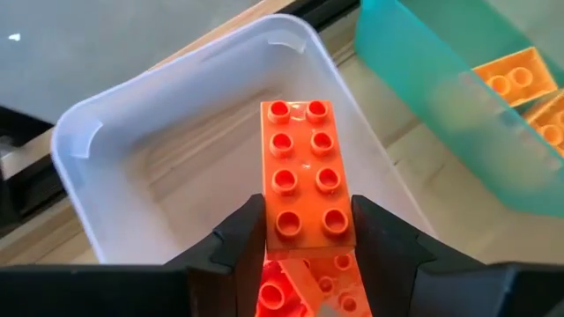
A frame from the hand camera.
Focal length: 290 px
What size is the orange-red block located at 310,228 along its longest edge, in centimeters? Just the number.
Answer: 6.2
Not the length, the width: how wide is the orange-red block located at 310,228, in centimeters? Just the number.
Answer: 3.0
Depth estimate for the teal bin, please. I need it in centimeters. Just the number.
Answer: 14.0
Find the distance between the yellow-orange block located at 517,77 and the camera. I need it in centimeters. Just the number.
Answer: 18.2
